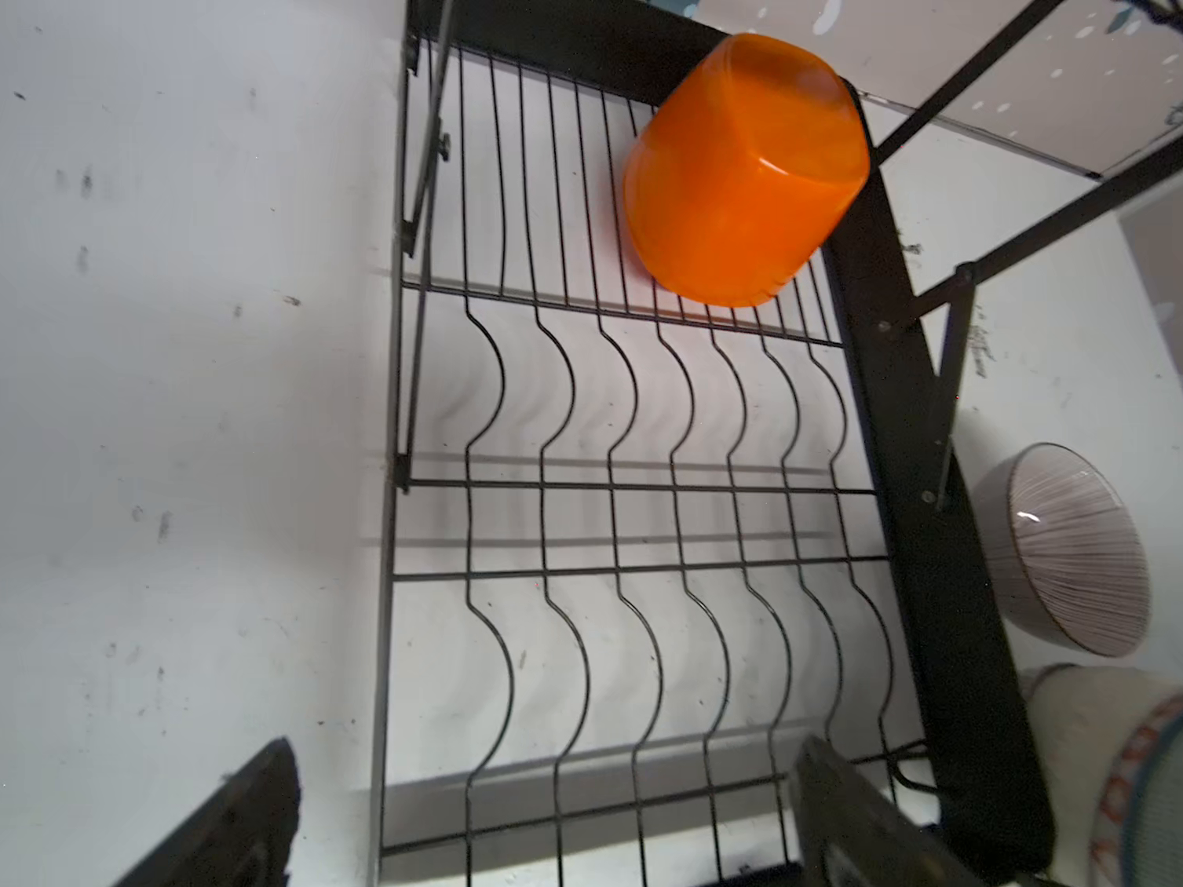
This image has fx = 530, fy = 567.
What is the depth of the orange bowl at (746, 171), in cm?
26.5
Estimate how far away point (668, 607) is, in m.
0.260
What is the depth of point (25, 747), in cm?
18.3
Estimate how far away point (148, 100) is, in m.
0.259
